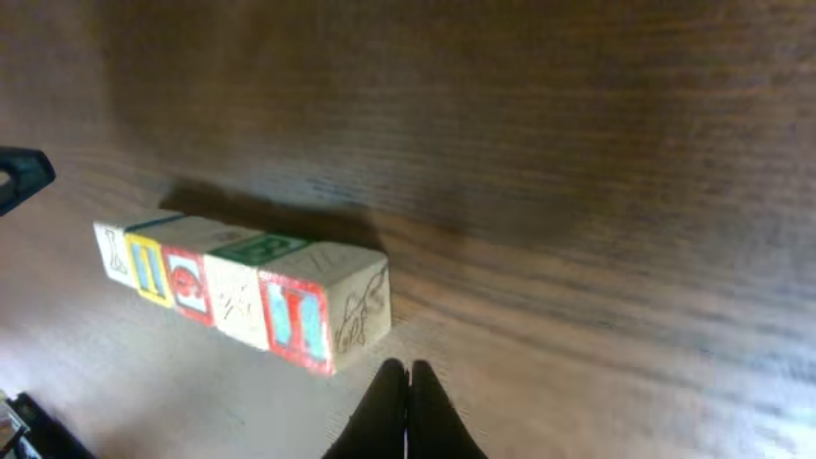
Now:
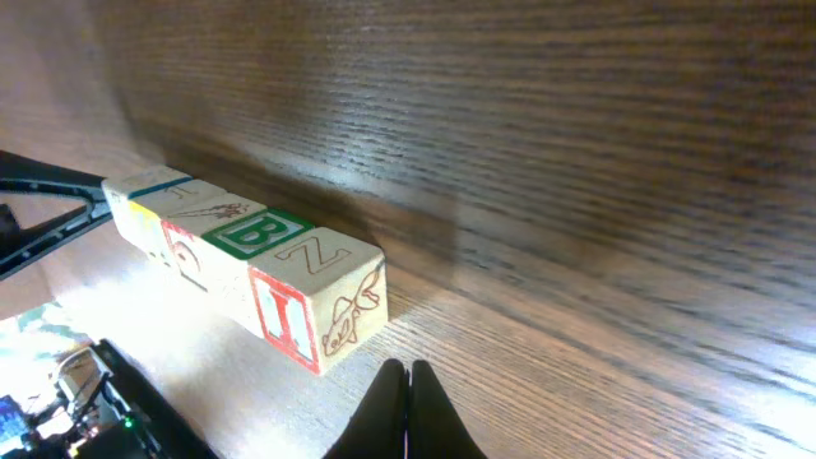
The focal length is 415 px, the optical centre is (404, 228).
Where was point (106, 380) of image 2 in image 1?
[21, 436]
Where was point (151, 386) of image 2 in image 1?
[74, 440]
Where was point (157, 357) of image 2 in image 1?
[89, 404]
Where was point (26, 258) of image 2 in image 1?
out of view
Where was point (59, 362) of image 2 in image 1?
out of view
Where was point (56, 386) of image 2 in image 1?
out of view
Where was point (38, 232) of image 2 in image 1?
out of view
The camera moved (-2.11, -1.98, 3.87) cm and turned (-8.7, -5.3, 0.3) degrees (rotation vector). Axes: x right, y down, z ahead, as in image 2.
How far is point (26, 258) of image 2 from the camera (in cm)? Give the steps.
Match in image 1: out of view, so can't triangulate
Estimated depth ≈ 19.4 cm
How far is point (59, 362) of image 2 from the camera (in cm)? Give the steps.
Match in image 1: out of view, so can't triangulate
Estimated depth ≈ 213.0 cm
